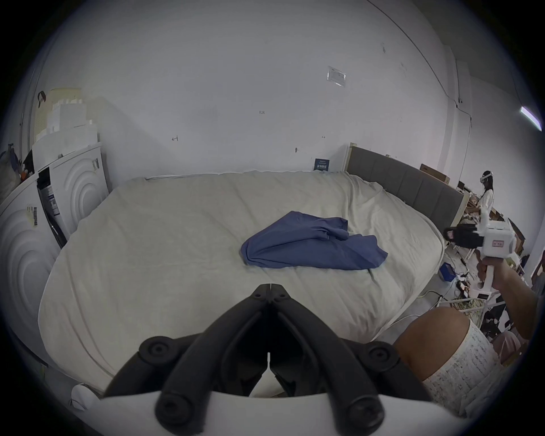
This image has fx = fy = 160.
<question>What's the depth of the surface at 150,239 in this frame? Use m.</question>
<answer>0.418</answer>
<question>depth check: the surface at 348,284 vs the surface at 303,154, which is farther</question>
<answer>surface at 303,154</answer>
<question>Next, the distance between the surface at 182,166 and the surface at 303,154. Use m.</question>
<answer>1.016</answer>
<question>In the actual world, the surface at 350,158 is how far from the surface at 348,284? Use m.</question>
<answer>1.410</answer>
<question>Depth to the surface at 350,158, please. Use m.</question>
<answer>1.408</answer>
